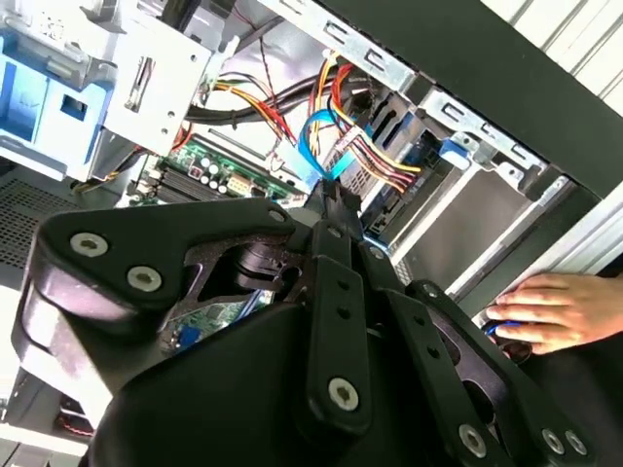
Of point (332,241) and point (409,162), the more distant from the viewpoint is point (409,162).
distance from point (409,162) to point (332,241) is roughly 5.0 inches
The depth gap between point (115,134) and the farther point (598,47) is 4.0 inches.
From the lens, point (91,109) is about 7.2 inches away.
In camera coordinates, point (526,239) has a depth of 8.9 inches.
